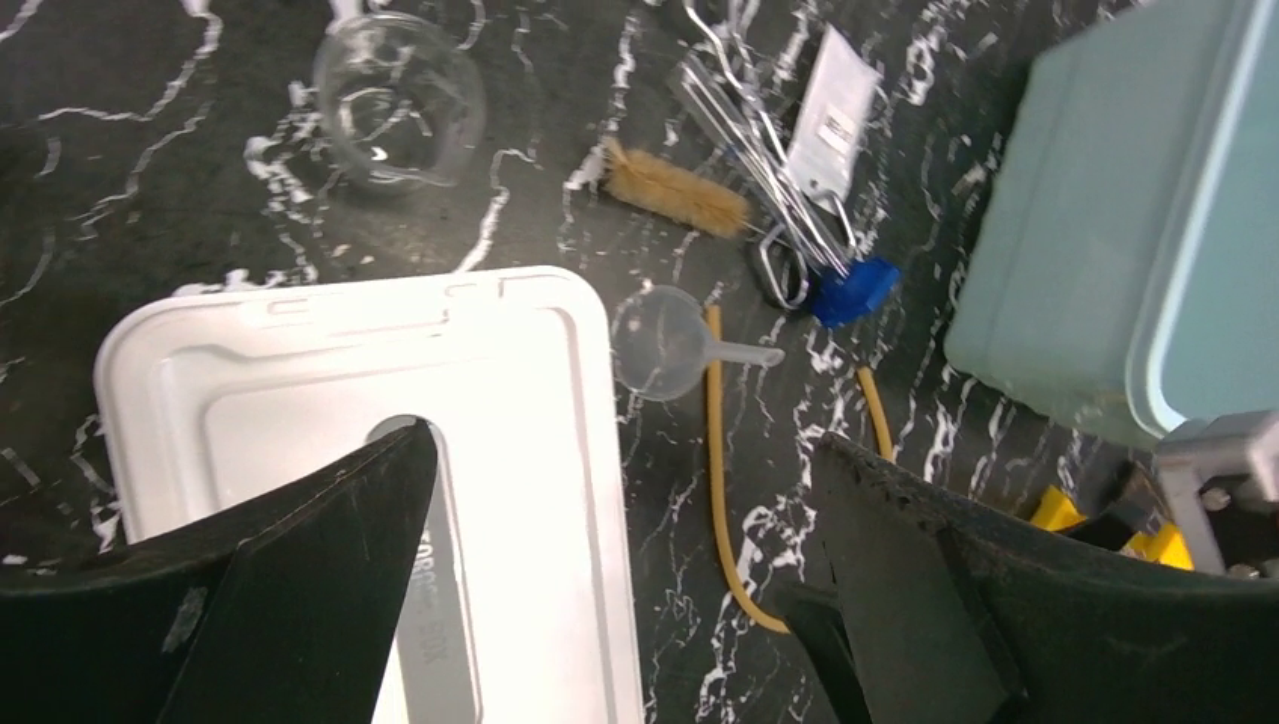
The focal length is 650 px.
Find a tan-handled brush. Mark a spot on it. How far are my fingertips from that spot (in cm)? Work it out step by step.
Where the fingertips would meet: pixel (617, 446), depth ≈ 14.9 cm
Tan-handled brush: pixel (674, 187), depth ≈ 33.3 cm
Forward = object depth − fingertip depth = 33.3 − 14.9 = 18.4 cm
Right of the fingertips ≈ 2.6 cm
Down from the fingertips ≈ -11.0 cm
Total distance = √(forward² + right² + down²) = √(18.4² + 2.6² + (-11.0)²) = 21.6 cm
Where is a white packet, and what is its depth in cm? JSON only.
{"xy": [834, 113], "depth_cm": 39.2}
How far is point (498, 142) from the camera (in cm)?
31.6
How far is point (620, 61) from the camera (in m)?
0.339
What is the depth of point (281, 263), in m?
0.281
